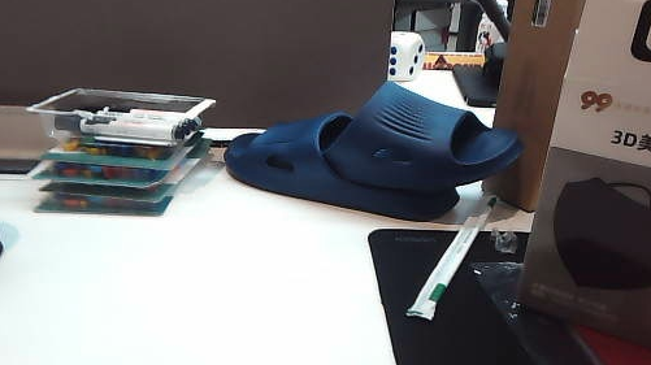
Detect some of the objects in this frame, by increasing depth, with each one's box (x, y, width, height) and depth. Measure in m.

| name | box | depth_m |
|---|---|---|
| pen | [407, 196, 89, 124] | 0.437 |
| clear plastic wrapper | [490, 230, 28, 23] | 0.530 |
| blue slipper | [225, 83, 296, 138] | 0.563 |
| clear plastic tray | [27, 88, 189, 57] | 0.651 |
| white dice | [387, 31, 38, 51] | 1.142 |

